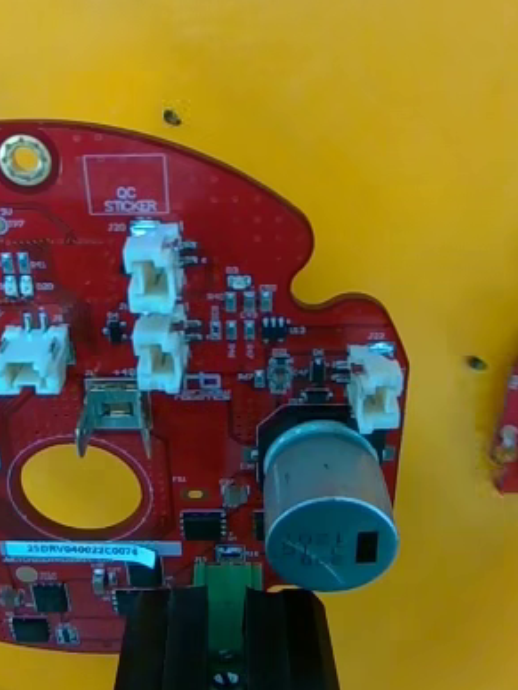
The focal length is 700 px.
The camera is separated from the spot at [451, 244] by 0.16 m.
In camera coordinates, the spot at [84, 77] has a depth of 0.14 m.
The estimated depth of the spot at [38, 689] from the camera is 0.23 m.
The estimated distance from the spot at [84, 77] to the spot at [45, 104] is 0.01 m.
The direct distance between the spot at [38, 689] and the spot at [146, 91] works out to 0.19 m.
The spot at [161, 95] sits 0.15 m from the camera.
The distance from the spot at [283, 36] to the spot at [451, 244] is 0.06 m.
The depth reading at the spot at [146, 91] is 0.14 m.
